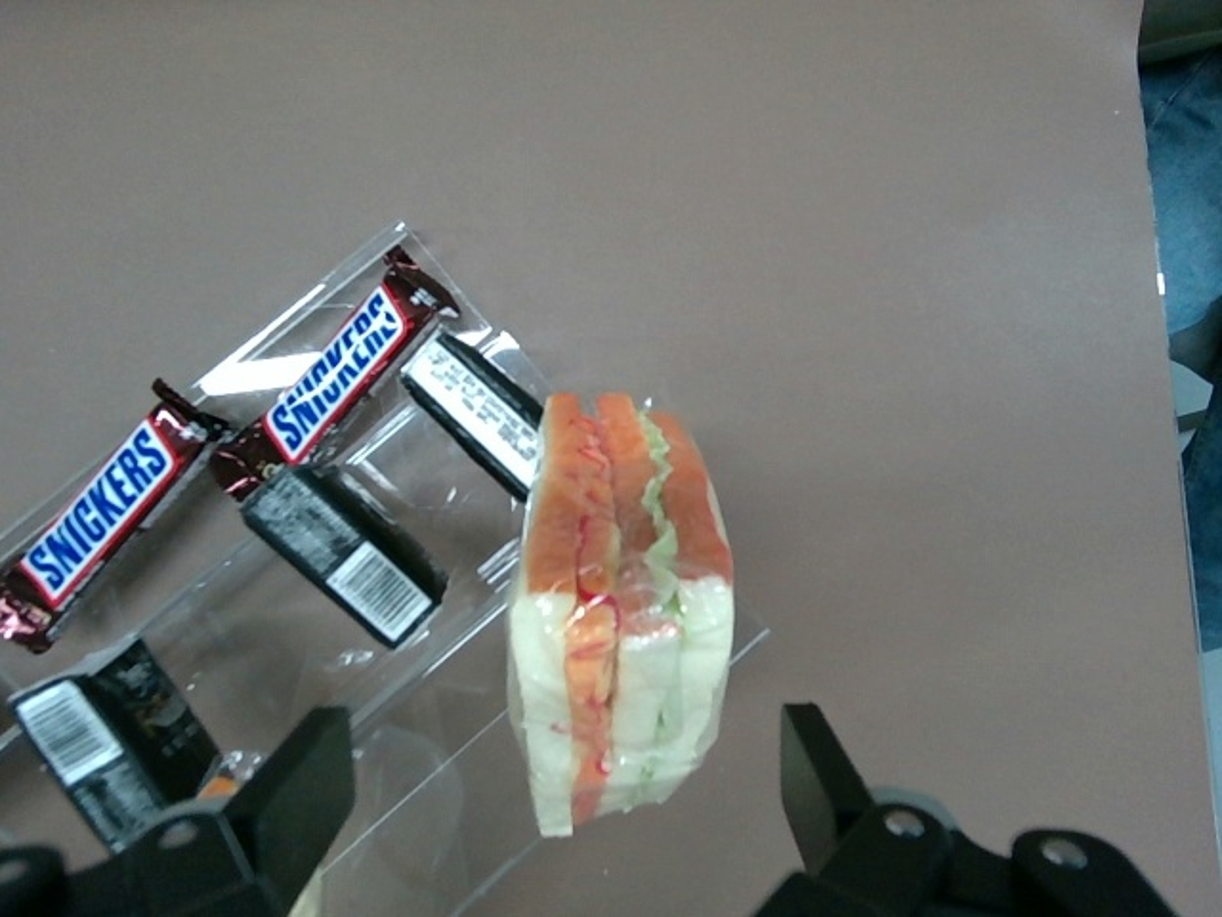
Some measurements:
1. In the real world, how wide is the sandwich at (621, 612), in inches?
2.0 inches
